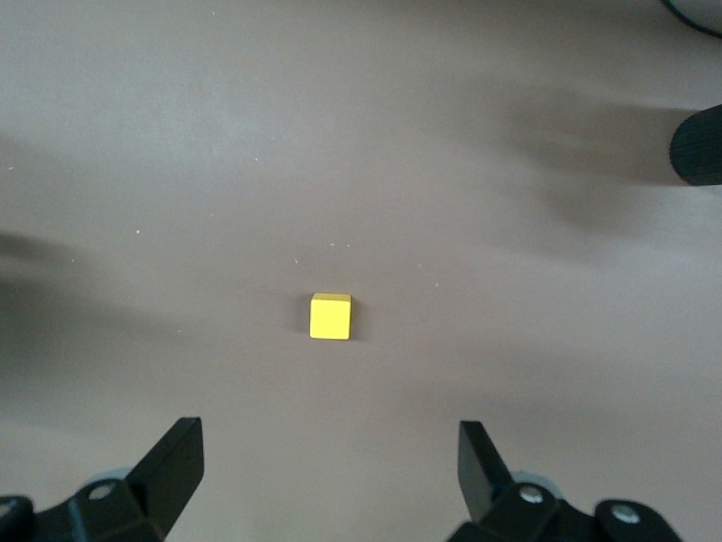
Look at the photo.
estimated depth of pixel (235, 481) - 0.643 m.
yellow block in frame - True.
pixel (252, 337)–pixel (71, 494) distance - 0.376 m.
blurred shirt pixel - Not in frame.
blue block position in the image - Not in view.
